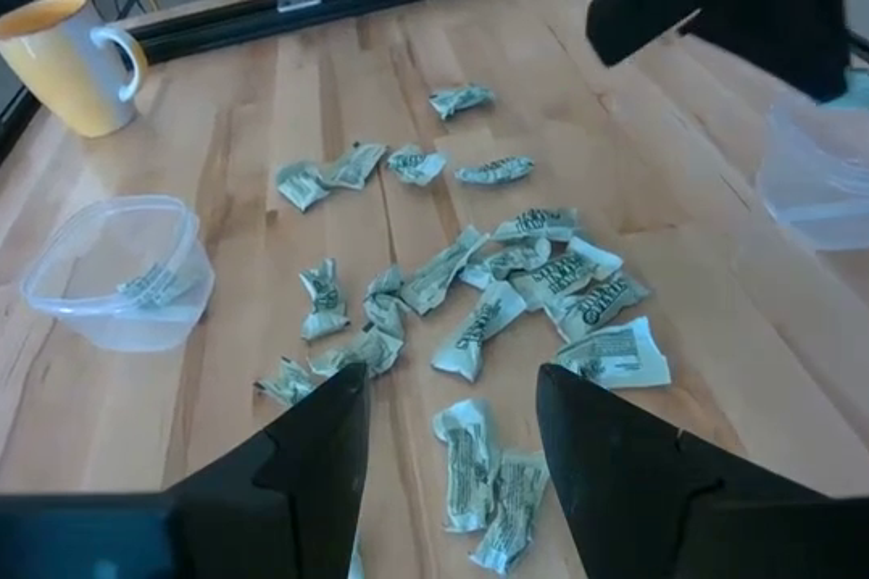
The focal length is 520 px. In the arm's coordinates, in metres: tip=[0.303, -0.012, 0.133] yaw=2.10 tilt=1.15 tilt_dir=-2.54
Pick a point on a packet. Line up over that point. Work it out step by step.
Packet: pixel (502, 305)
Spot straight below the gripper: below the picture
Error right in the picture ≈ 0.021 m
Error up in the picture ≈ 0.128 m
Picture right, in the arm's axes = (cos(yaw), sin(yaw)) = (cos(2.10), sin(2.10)) = (-0.505, 0.863)
Picture up, in the arm's axes = (-sin(yaw), cos(yaw)) = (-0.863, -0.505)
Move = error right × picture right + error up × picture up = 0.021 × (-0.505, 0.863) + 0.128 × (-0.863, -0.505) = (-0.121, -0.047) m
Goal = tip + move = (0.303, -0.012) + (-0.121, -0.047) = (0.182, -0.059) m
Length of the move = √((-0.121)² + (-0.047)²) = 0.130 m
Lined up already (within 0.02 m)? 0.130 ≥ 0.02, so no
